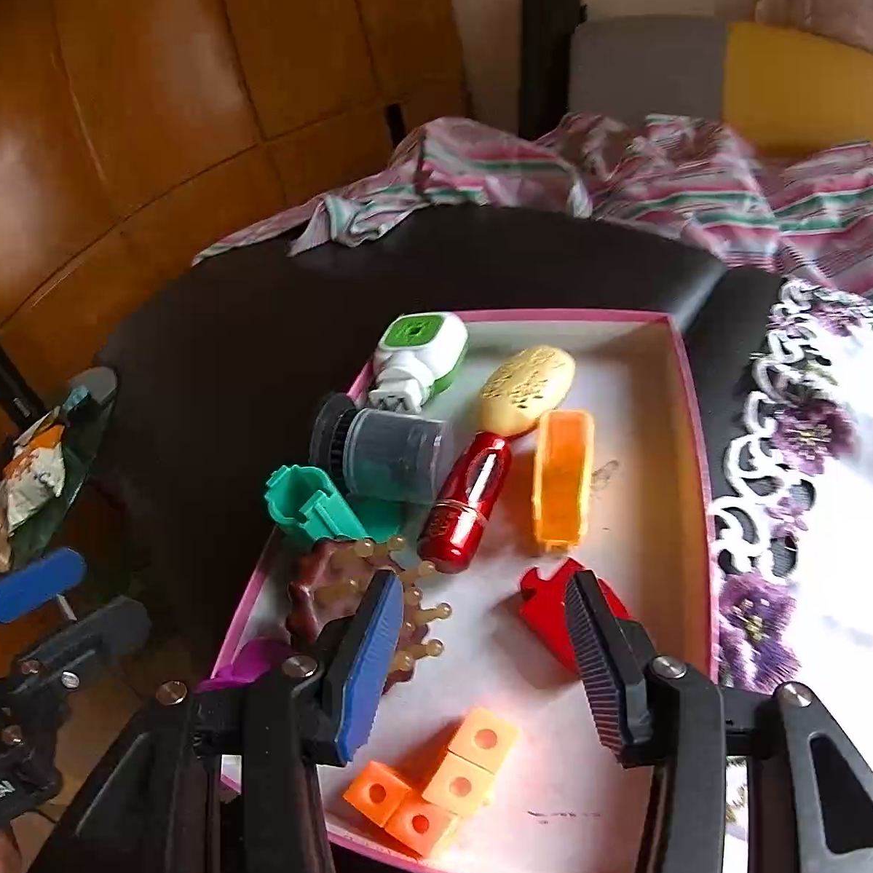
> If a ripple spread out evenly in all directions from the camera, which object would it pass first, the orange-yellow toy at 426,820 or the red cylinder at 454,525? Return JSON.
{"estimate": "the orange-yellow toy"}
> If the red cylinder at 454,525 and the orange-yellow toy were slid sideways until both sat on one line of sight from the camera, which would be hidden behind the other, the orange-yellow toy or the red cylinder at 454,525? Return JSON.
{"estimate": "the red cylinder"}
